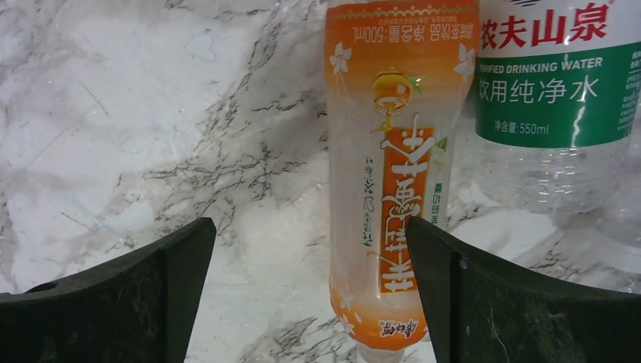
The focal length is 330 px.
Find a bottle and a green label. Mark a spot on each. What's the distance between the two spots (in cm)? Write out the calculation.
Bottle: at (401, 44), depth ≈ 12.0 cm
Green label: at (557, 100), depth ≈ 13.1 cm
Difference in the image plane ≈ 6.8 cm
Depth difference = 13.1 - 12.0 = 1.1 cm
Distance = √(difference in the image plane² + depth difference²) = √(6.8² + 1.1²) = 6.9 cm
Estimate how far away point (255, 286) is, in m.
0.233
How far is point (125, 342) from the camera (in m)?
0.082
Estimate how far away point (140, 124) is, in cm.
18.7
